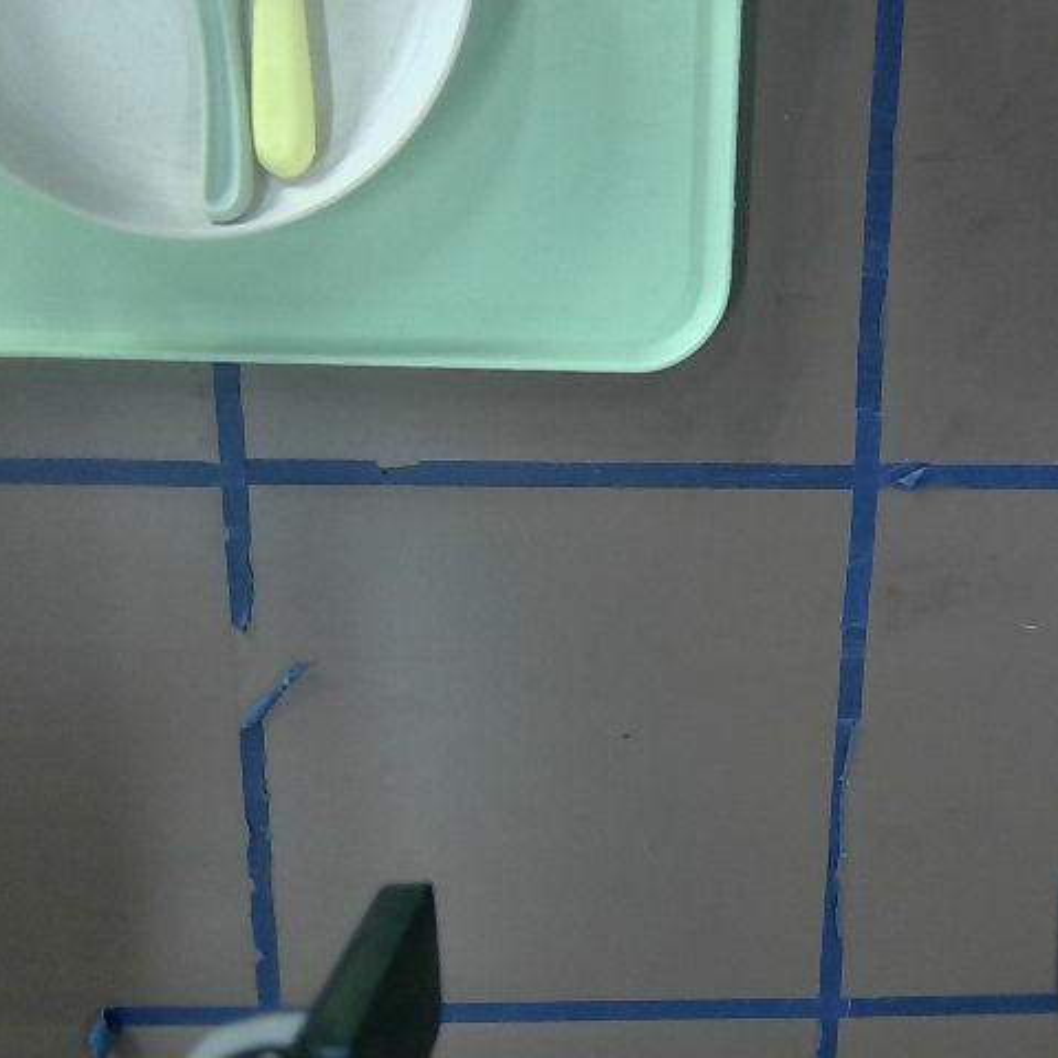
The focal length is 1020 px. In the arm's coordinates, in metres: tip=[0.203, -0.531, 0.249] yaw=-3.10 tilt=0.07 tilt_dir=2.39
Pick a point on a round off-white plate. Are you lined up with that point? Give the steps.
Round off-white plate: at (76, 89)
Going straight down, the gripper lands at: (668, 580)
Gap right in the image ≈ -0.203 m
Gap up in the image ≈ 0.185 m
Image right, in the arm's axes = (cos(yaw), sin(yaw)) = (cos(-3.10), sin(-3.10)) = (-0.999, -0.042)
Image up, in the arm's axes = (-sin(yaw), cos(yaw)) = (0.042, -0.999)
Move = gap right · image right + gap up · image up = -0.203 · (-0.999, -0.042) + 0.185 · (0.042, -0.999) = (0.211, -0.176) m
Target = tip + move = (0.203, -0.531) + (0.211, -0.176) = (0.414, -0.707) m
Distance to move = √(0.211² + (-0.176)²) = 0.275 m
Lined up (within 0.02 m)? 0.275 ≥ 0.02, so no
